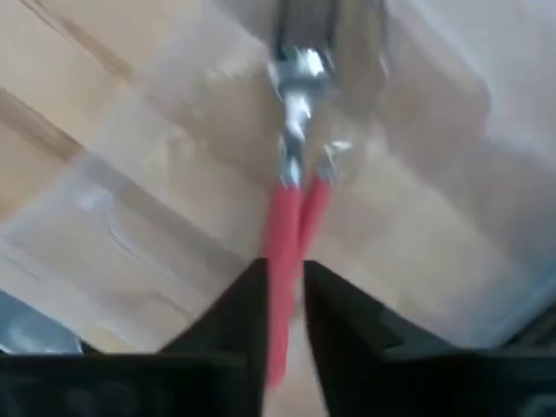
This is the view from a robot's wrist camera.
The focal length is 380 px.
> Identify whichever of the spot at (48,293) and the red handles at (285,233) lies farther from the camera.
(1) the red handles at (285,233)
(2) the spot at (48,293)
2
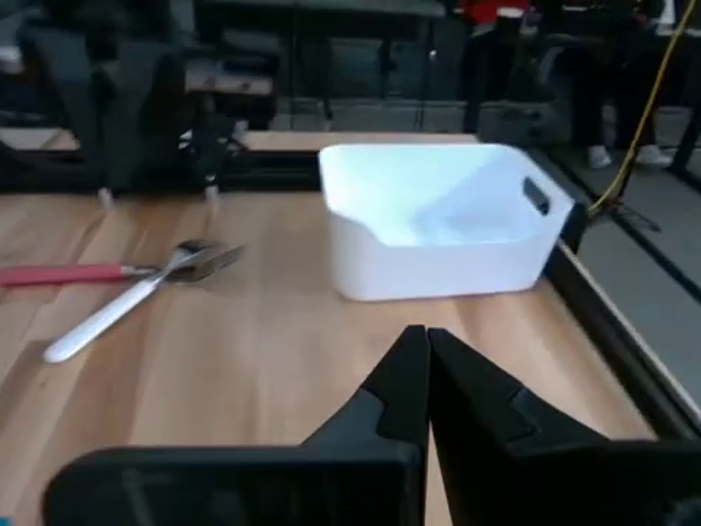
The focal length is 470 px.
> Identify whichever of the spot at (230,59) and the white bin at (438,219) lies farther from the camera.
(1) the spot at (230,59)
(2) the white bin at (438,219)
2
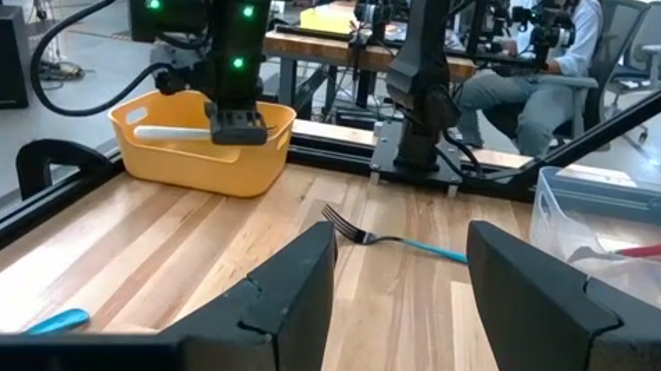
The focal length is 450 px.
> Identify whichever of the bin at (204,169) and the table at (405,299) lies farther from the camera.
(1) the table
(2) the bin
2
